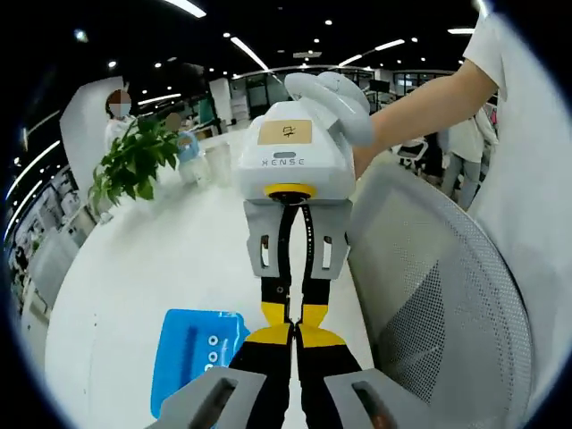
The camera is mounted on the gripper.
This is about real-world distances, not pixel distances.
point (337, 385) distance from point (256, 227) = 5 inches
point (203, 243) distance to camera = 15 inches
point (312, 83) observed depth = 3 inches
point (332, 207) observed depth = 5 inches
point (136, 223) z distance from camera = 19 inches
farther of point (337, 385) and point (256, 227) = point (256, 227)
